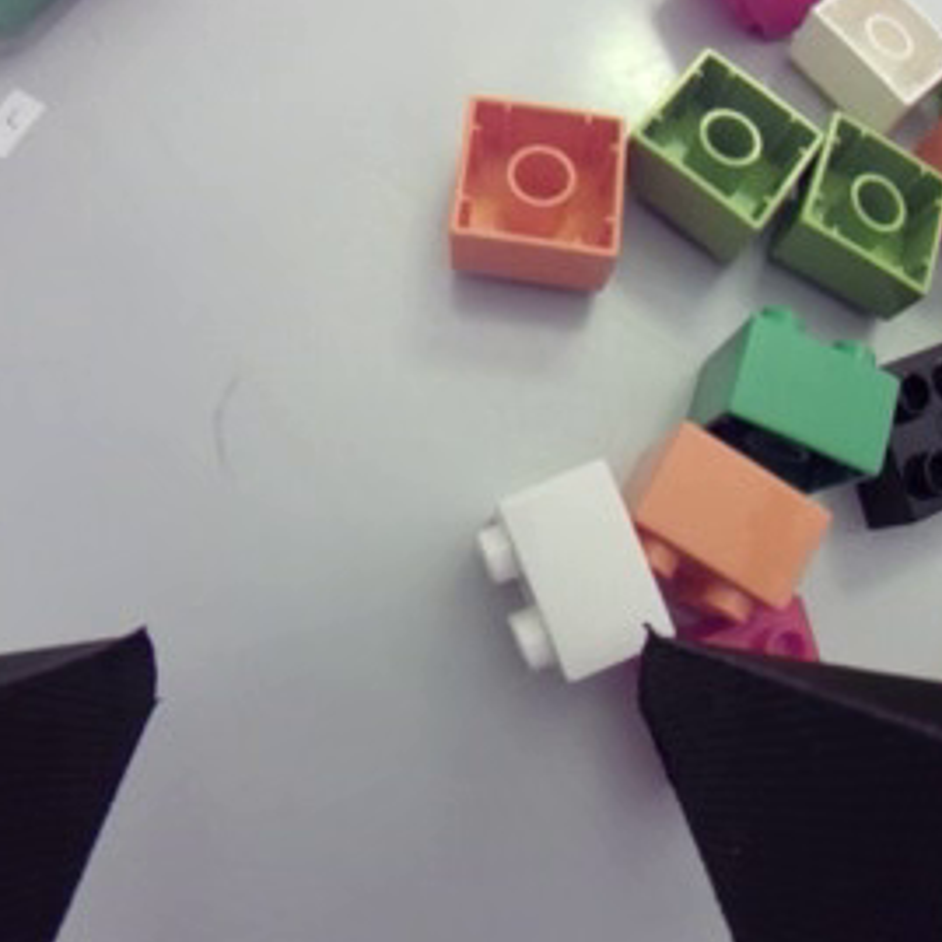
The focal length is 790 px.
**Along whichever side is longest, how long is the white brick at 576,579, in centimeters?**
3.2

**Planning a pinch grasp on the white brick at 576,579: how wide is it, in centimeters?**
2.0

**How long would a straight line from the pale orange brick at 730,516 to the white brick at 576,579 be, in centimeters?**
2.8

**i need the depth for the pale orange brick at 730,516
(Unit: centimeters)**
12.1

